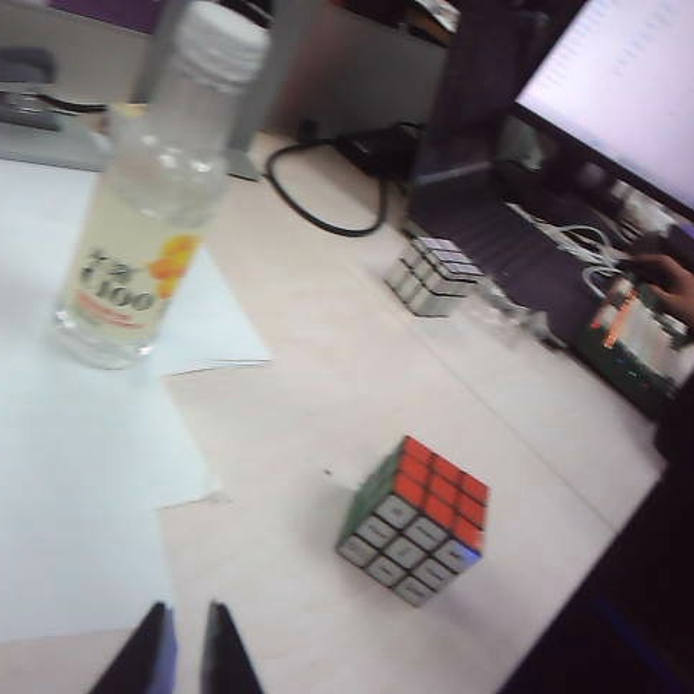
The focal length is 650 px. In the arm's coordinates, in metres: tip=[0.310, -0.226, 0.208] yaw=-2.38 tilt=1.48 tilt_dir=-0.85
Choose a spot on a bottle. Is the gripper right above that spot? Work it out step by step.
Bottle: at (148, 203)
Going straight down, the gripper lands: below the picture
Offset right in the picture ≈ -0.027 m
Offset up in the picture ≈ 0.254 m
Picture right, in the arm's axes = (cos(yaw), sin(yaw)) = (cos(-2.38), sin(-2.38)) = (-0.724, -0.690)
Picture up, in the arm's axes = (-sin(yaw), cos(yaw)) = (0.690, -0.724)
Move = offset right × picture right + offset up × picture up = -0.027 × (-0.724, -0.690) + 0.254 × (0.690, -0.724) = (0.195, -0.165) m
Target = tip + move = (0.310, -0.226) + (0.195, -0.165) = (0.505, -0.391) m
Length of the move = √(0.195² + (-0.165)²) = 0.255 m
Lined up (within 0.02 m)? 0.255 ≥ 0.02, so no
